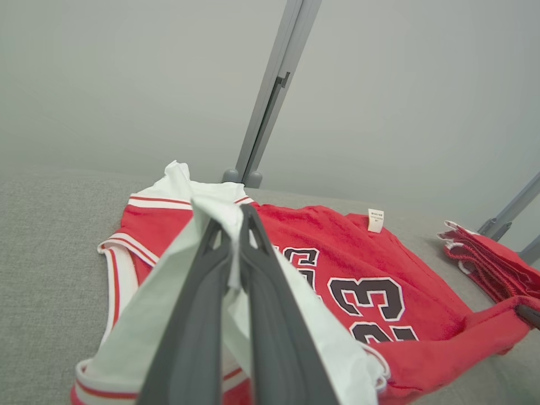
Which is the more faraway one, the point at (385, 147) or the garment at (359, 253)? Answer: The point at (385, 147).
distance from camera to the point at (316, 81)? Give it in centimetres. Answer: 64.8 centimetres.
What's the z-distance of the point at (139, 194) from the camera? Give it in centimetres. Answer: 31.2 centimetres.
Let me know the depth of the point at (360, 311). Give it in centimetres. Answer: 28.5 centimetres.
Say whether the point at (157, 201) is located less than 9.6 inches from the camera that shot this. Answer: No.
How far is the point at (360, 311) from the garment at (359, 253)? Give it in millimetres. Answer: 82 millimetres.
